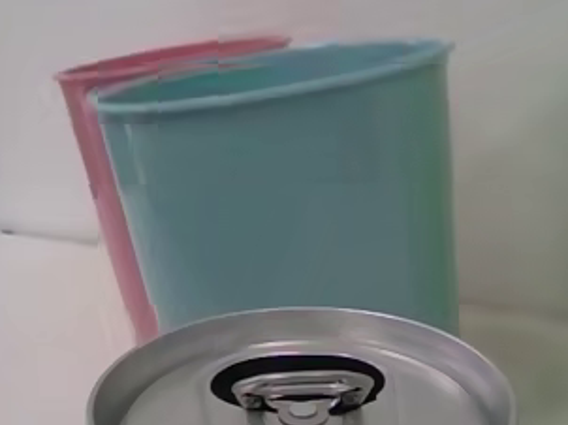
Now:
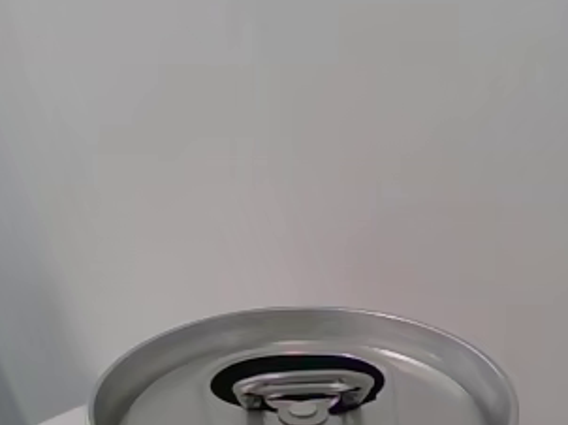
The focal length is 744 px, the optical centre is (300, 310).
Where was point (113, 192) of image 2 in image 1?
out of view
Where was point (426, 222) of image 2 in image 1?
out of view
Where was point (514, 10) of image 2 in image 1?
out of view
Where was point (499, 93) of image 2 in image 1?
out of view
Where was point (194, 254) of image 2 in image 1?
[80, 18]
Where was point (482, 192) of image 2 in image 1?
out of view
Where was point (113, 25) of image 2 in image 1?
out of view
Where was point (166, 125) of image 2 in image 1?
out of view
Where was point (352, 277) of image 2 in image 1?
out of view
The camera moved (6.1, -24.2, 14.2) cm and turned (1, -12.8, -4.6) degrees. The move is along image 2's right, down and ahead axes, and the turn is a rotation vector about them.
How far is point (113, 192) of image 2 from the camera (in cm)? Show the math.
Same point in image 1: out of view, so can't triangulate
Depth ≈ 71.0 cm
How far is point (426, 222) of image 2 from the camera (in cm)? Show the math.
Same point in image 1: out of view, so can't triangulate
Depth ≈ 40.1 cm
